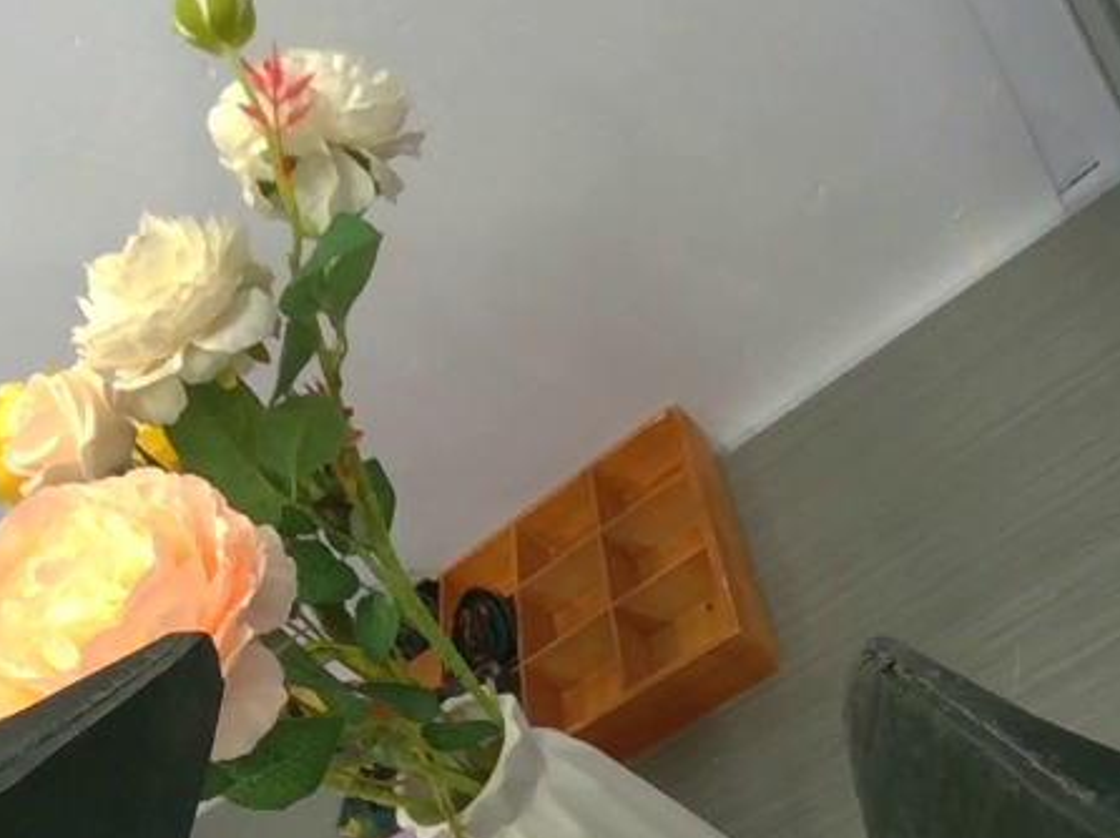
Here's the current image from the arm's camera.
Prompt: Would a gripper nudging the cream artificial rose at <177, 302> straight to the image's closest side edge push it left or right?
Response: Left.

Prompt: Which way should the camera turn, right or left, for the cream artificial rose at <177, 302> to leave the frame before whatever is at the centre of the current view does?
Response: Right.

